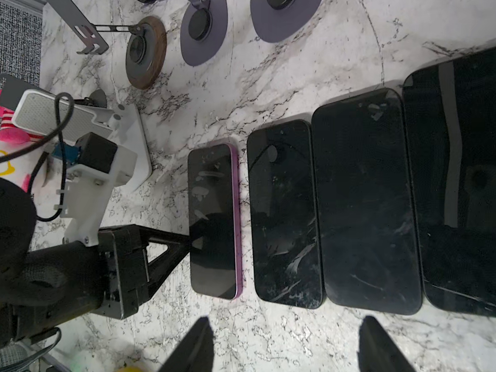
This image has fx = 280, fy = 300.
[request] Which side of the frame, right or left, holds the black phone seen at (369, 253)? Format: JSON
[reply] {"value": "right"}
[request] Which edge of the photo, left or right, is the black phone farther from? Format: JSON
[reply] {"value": "left"}
